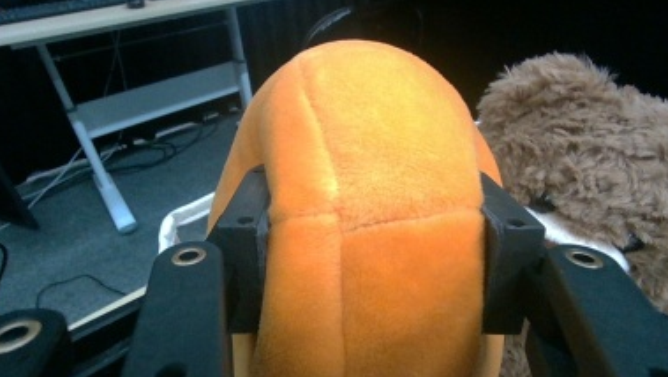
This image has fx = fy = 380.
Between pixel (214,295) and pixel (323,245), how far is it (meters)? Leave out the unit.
0.02
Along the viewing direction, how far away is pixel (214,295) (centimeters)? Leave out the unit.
6
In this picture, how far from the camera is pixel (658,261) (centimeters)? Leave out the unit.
17
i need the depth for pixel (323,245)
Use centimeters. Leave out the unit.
8
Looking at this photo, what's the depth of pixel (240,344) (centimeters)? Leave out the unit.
8
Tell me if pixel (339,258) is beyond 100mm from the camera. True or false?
False.
